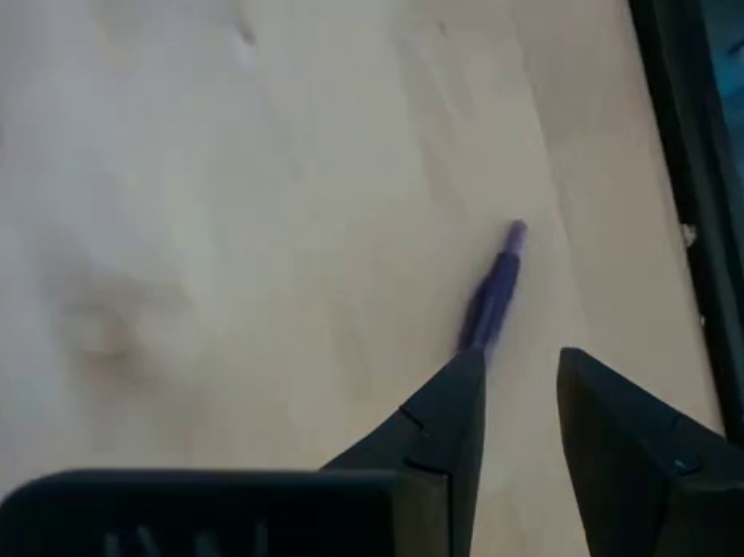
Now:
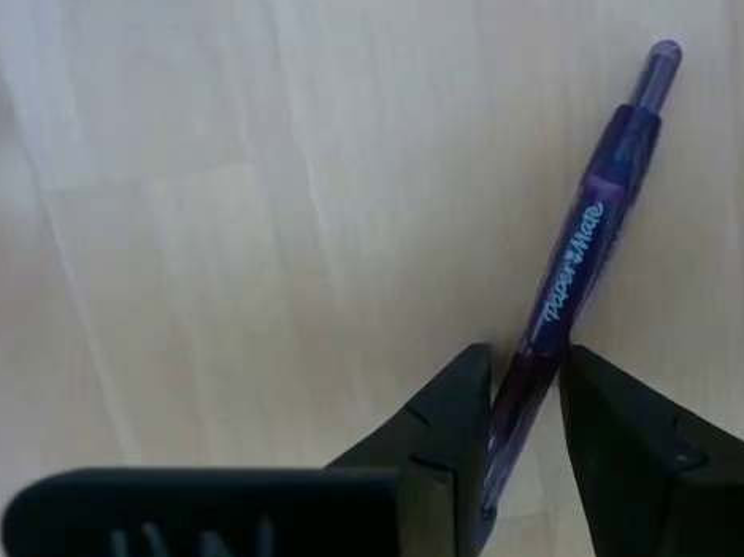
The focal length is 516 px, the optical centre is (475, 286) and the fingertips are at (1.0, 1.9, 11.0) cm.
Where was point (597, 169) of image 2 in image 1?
[487, 285]
